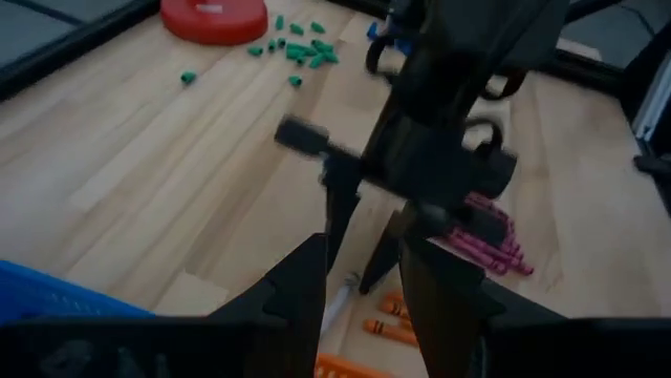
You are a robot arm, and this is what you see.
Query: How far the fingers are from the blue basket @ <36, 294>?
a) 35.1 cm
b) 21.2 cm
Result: b
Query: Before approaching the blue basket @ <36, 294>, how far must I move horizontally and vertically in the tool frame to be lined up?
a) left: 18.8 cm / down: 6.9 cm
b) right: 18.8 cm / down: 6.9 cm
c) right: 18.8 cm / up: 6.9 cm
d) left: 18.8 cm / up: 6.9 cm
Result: a
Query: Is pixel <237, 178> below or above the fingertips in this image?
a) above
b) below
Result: a
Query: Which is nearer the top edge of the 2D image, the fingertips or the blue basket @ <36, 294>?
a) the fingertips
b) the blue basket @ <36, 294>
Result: a
